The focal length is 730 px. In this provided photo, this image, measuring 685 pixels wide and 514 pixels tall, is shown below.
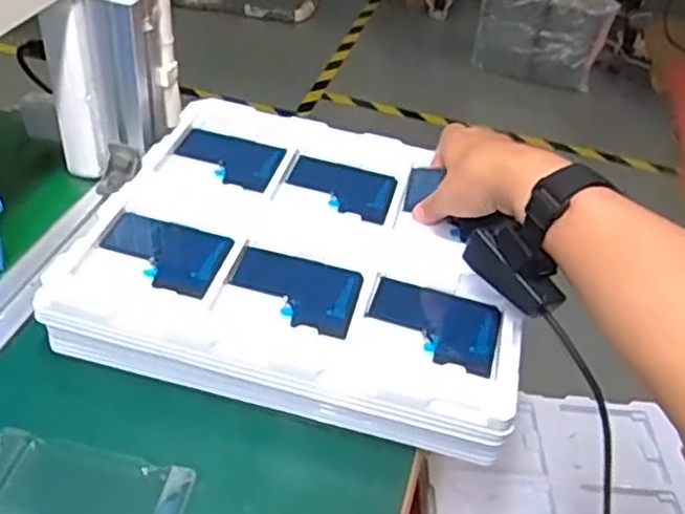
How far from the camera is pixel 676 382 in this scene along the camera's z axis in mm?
373

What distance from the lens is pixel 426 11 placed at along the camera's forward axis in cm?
271.5

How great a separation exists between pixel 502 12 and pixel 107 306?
2171mm

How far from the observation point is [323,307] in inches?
19.72

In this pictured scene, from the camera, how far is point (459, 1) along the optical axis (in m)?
2.751

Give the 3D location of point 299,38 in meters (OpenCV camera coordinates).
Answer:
(-0.153, -0.769, 2.558)

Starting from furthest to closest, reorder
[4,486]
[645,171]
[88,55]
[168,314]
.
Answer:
1. [645,171]
2. [88,55]
3. [168,314]
4. [4,486]

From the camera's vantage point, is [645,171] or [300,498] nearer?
[300,498]

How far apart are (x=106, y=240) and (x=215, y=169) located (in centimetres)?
11.8

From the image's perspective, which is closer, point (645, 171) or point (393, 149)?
point (393, 149)

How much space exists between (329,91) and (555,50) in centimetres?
74.0

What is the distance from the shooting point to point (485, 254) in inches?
19.22

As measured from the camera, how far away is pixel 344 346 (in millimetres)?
473

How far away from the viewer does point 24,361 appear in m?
0.502

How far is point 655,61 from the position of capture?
2578 millimetres

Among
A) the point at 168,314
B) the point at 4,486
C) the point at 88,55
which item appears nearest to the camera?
the point at 4,486

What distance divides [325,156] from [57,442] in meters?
0.322

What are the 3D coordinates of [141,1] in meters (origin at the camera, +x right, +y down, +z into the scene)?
(-0.160, -0.203, 0.579)

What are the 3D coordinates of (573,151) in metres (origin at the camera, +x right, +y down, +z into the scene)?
(0.719, -0.328, 2.262)

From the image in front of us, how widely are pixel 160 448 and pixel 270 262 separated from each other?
0.151m

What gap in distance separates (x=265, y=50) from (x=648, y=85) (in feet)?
4.500

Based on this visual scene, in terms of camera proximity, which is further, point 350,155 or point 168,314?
point 350,155

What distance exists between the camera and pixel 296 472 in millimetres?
468
